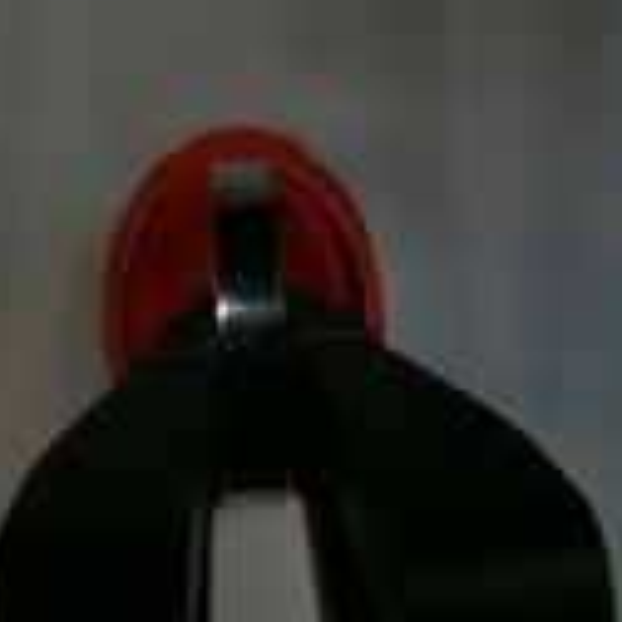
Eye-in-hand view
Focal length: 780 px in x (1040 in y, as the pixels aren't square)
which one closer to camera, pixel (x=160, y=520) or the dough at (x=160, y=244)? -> pixel (x=160, y=520)
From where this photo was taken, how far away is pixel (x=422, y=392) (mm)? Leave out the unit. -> 102
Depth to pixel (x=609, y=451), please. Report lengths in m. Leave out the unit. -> 0.226
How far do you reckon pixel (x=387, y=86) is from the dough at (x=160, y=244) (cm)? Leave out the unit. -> 7.0
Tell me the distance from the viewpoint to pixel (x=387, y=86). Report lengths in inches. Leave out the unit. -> 8.3
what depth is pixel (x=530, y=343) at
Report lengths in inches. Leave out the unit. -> 8.7
